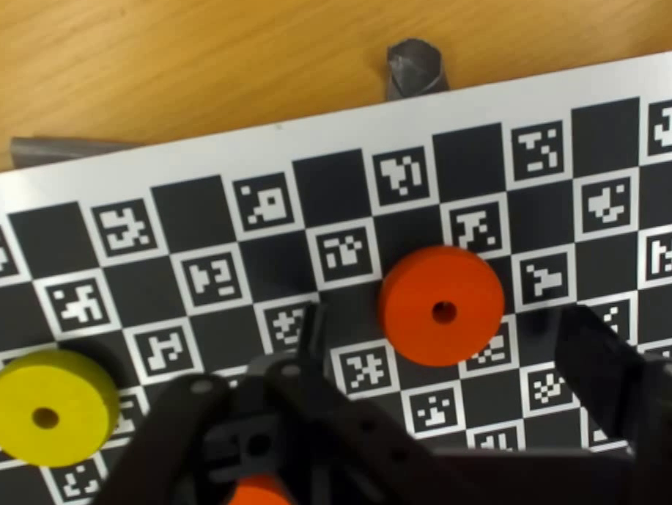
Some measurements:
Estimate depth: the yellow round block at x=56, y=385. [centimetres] 15.6 centimetres
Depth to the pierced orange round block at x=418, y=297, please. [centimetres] 15.4 centimetres
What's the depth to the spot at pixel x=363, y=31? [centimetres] 16.2 centimetres
